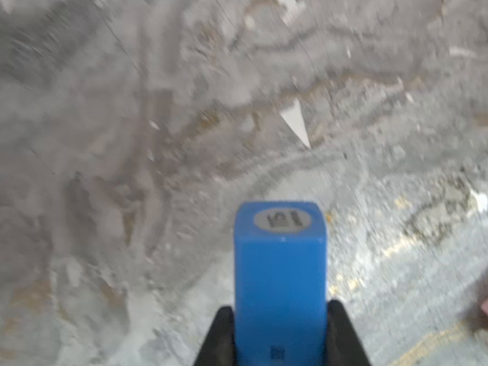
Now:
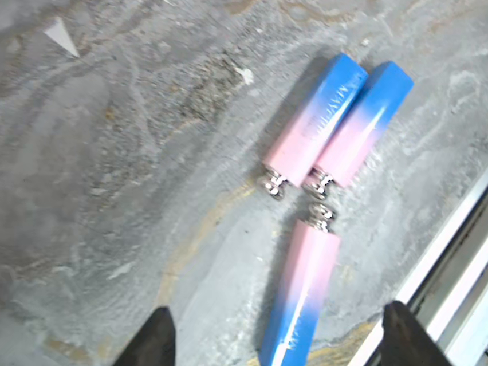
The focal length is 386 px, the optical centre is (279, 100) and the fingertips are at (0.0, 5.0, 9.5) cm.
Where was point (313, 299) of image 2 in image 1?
out of view
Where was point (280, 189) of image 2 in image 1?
out of view
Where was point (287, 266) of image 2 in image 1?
out of view
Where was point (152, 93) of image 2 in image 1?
[377, 202]
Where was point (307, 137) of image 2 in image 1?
out of view
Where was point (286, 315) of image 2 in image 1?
out of view
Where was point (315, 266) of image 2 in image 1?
out of view
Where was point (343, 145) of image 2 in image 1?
out of view
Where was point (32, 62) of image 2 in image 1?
[263, 145]
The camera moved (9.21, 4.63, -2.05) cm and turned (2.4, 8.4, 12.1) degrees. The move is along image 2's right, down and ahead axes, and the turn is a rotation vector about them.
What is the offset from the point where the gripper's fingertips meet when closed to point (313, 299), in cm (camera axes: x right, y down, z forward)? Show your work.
Same point in image 1: out of view, so can't triangulate
Depth by eye: about 18.7 cm
Right of the camera: about 1.7 cm
Down from the camera: about 9.0 cm
Offset = (right, down, depth) - fingertips = (1.7, 9.0, 18.7) - (0.0, 5.0, 9.5) = (1.7, 4.0, 9.2) cm
Between the fingers? no
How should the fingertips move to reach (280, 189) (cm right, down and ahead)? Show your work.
Same point in image 1: out of view, so can't triangulate
Depth by eye: about 19.5 cm
Right of the camera: about 0.1 cm
Down from the camera: about 4.2 cm
Offset = (right, down, depth) - fingertips = (0.1, 4.2, 19.5) - (0.0, 5.0, 9.5) = (0.1, -0.8, 10.0) cm
Between the fingers? no
